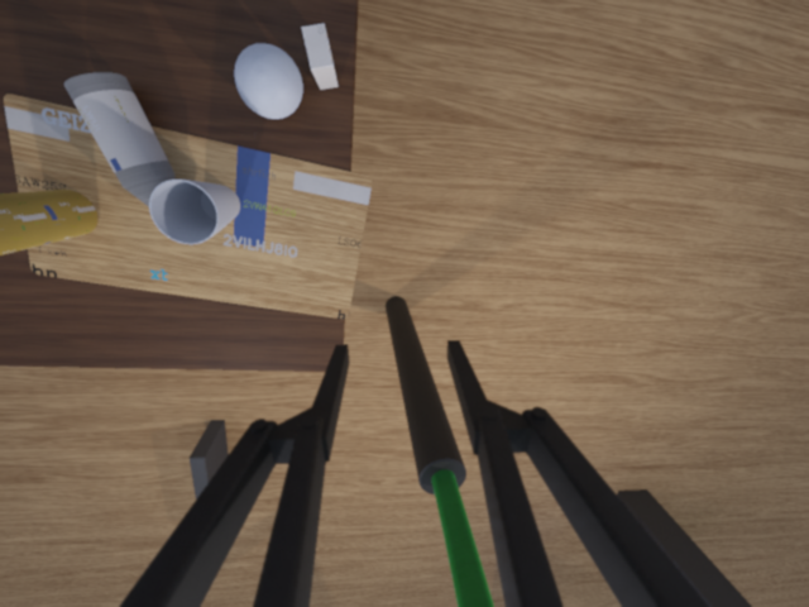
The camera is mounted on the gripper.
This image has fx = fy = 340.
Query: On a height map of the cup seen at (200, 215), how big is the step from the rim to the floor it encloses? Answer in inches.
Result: 3.6
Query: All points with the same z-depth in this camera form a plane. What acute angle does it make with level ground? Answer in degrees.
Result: 23
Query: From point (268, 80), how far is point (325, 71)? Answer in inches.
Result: 2.2
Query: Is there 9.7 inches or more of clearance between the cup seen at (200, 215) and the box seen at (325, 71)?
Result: no
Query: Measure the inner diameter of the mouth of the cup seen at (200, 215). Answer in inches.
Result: 2.3
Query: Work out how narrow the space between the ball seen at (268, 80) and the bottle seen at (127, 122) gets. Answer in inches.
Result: 4.2
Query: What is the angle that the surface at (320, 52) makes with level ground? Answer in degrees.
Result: 0
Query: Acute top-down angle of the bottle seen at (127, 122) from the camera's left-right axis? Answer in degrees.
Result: 75
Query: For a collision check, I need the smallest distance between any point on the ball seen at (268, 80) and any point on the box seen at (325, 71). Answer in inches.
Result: 0.6
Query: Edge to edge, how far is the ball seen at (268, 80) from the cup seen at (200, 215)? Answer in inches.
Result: 3.6
